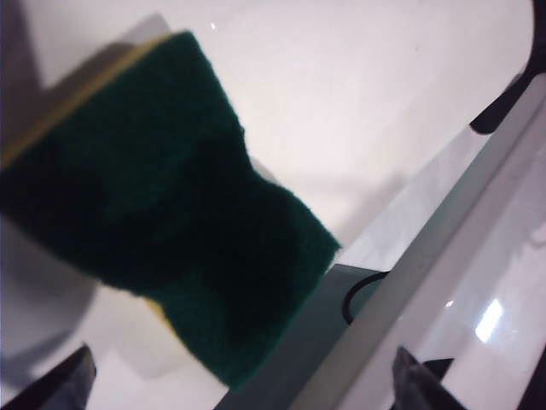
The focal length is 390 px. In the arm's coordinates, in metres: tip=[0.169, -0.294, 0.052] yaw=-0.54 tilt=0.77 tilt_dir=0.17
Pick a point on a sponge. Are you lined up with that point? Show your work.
Sponge: pixel (163, 213)
Spot straight below the gripper: (184, 320)
Offset right in the picture ≈ -0.008 m
Offset up in the picture ≈ 0.034 m
Picture right, in the arm's axes = (cos(yaw), sin(yaw)) = (cos(-0.54), sin(-0.54)) = (0.858, -0.514)
Picture up, in the arm's axes = (-sin(yaw), cos(yaw)) = (0.514, 0.858)
Move = offset right · picture right + offset up · picture up = -0.008 · (0.858, -0.514) + 0.034 · (0.514, 0.858) = (0.011, 0.033) m
Target = tip + move = (0.169, -0.294) + (0.011, 0.033) = (0.180, -0.261) m
Length of the move = √(0.011² + 0.033²) = 0.035 m
Lined up (within 0.02 m)? 0.035 ≥ 0.02, so no
